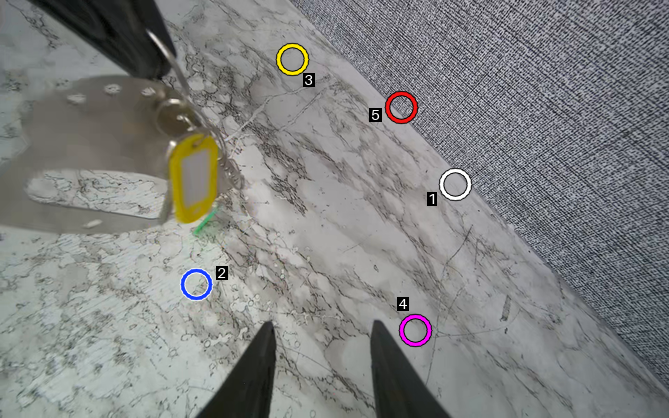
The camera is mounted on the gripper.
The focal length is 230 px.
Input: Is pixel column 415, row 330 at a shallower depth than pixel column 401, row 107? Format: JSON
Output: {"answer": true}
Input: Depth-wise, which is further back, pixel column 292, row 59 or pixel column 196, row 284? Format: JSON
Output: {"answer": "pixel column 292, row 59"}
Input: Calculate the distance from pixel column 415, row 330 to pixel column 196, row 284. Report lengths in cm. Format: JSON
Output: {"answer_cm": 24.8}
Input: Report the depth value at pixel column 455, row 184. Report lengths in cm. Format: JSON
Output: {"answer_cm": 43.8}
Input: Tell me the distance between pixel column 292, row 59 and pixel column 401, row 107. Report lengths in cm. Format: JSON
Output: {"answer_cm": 25.5}
